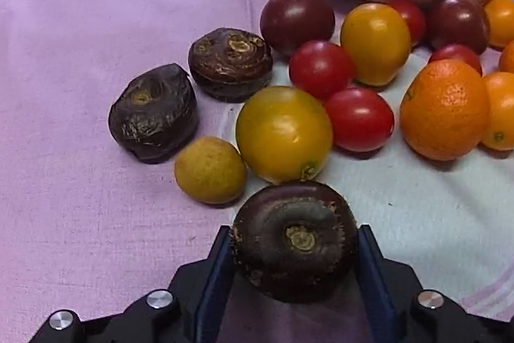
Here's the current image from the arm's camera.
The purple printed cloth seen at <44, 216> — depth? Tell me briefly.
About 12.9 cm from the camera.

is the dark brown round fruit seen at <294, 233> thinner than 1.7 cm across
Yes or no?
No

